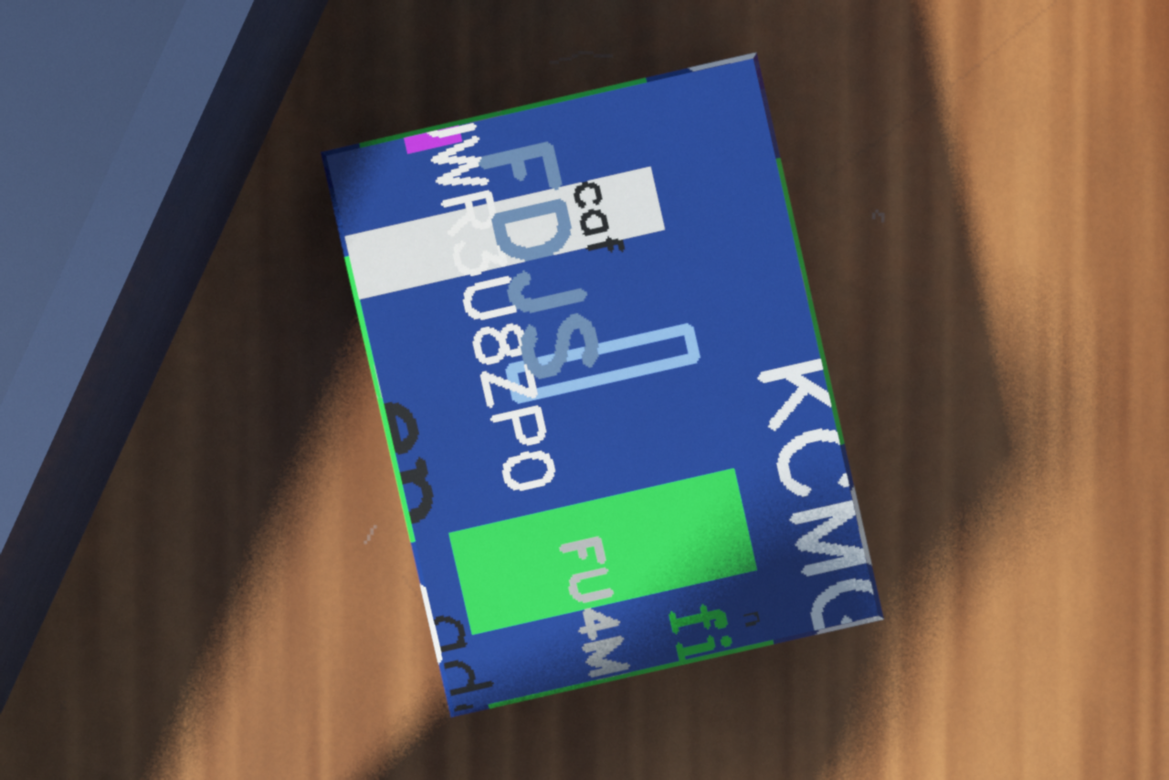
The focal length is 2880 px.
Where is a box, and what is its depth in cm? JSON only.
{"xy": [603, 384], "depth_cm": 43.9}
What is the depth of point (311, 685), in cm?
46.8
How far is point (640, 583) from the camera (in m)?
0.440
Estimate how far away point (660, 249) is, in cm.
43.8
